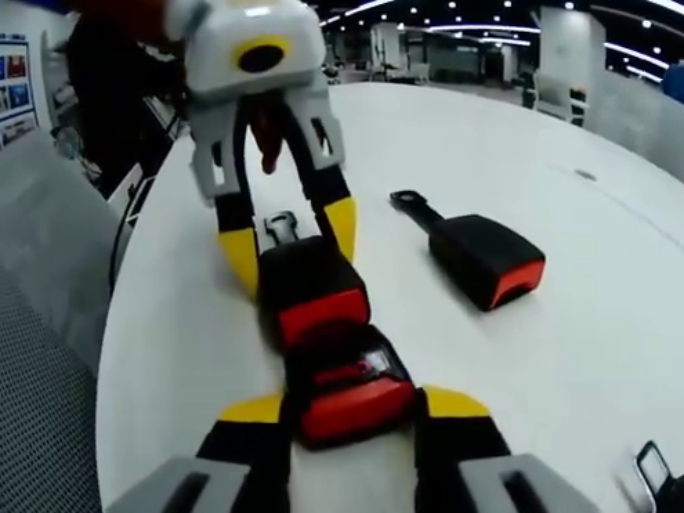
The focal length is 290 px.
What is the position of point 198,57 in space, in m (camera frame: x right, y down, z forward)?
(-0.071, -0.099, 0.106)

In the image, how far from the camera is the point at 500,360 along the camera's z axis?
129 mm

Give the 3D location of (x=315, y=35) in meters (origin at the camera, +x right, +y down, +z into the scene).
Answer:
(-0.013, -0.111, 0.116)

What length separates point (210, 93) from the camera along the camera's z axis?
0.130 m

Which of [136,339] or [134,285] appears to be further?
[134,285]

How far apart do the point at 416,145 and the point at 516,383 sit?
37.5cm

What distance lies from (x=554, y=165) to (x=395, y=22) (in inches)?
258.41

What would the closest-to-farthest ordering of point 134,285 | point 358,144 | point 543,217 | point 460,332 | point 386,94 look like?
point 460,332, point 134,285, point 543,217, point 358,144, point 386,94

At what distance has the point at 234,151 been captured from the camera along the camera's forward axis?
0.161 meters

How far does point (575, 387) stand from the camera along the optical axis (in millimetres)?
104

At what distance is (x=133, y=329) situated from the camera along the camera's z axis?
0.538 feet

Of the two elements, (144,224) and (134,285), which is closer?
(134,285)

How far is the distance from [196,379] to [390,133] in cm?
47.4

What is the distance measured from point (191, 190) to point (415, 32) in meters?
6.597

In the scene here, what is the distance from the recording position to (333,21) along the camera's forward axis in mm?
4912

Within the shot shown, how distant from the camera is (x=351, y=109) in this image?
27.73 inches

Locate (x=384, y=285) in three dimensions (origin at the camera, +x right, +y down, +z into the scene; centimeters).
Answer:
(2.7, 1.8, 18.1)

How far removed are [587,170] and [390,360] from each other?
0.487 meters

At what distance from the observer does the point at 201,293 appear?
0.620 ft

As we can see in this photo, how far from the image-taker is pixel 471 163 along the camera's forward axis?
34.3cm

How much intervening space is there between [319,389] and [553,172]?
16.48 inches

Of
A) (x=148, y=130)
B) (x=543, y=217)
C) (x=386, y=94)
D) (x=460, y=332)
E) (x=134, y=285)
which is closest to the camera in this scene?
(x=460, y=332)

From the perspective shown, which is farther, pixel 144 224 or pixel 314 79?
pixel 144 224
